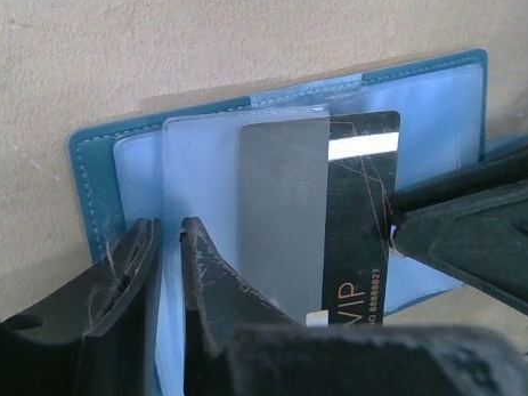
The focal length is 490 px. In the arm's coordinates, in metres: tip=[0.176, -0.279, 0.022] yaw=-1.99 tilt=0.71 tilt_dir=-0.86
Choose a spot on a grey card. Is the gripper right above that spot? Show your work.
Grey card: pixel (283, 158)
Going straight down, the gripper lands at: (159, 216)
Error right in the picture ≈ 0.039 m
Error up in the picture ≈ 0.018 m
Picture right, in the arm's axes = (cos(yaw), sin(yaw)) = (cos(-1.99), sin(-1.99)) = (-0.407, -0.913)
Picture up, in the arm's axes = (-sin(yaw), cos(yaw)) = (0.913, -0.407)
Move = error right × picture right + error up × picture up = 0.039 × (-0.407, -0.913) + 0.018 × (0.913, -0.407) = (0.001, -0.043) m
Target = tip + move = (0.176, -0.279) + (0.001, -0.043) = (0.177, -0.322) m
Distance to move = √(0.001² + (-0.043)²) = 0.043 m
Lined up (within 0.02 m)? 0.043 ≥ 0.02, so no
